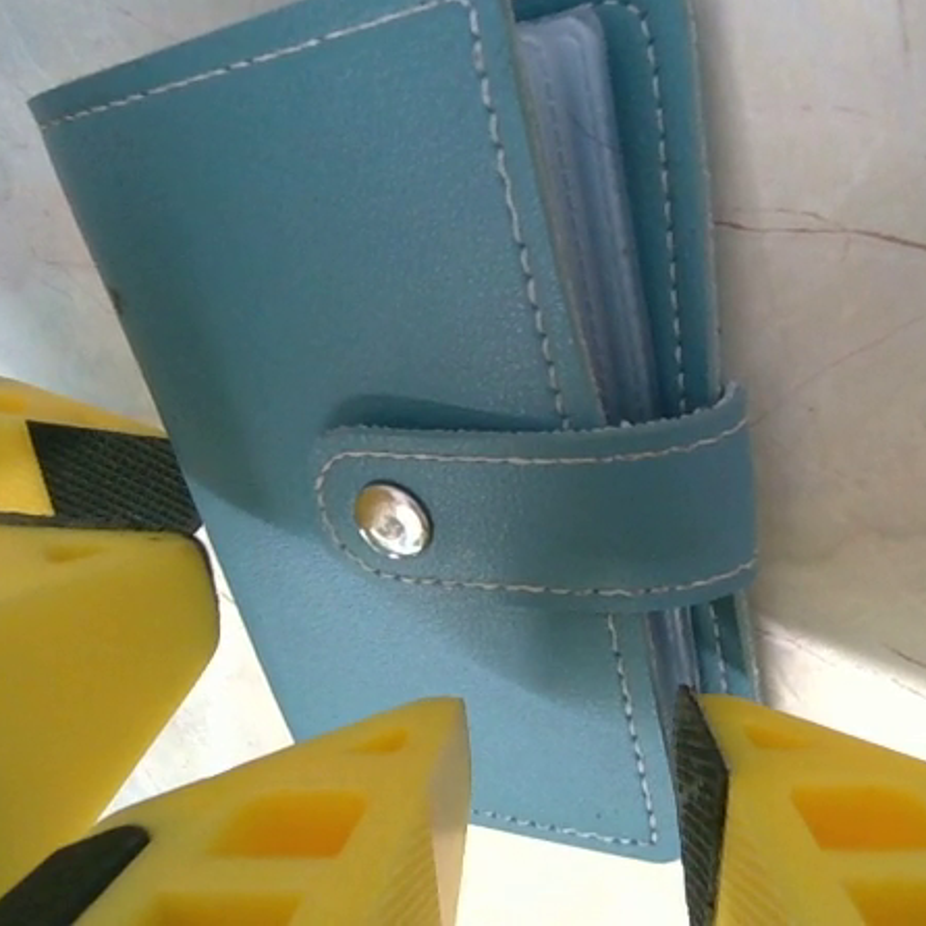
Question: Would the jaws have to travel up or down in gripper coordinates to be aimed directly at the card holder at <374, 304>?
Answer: up

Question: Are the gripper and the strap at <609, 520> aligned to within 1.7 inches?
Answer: yes

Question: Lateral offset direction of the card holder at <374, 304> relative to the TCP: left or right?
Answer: left

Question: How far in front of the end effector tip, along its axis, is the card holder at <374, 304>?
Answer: 12 millimeters

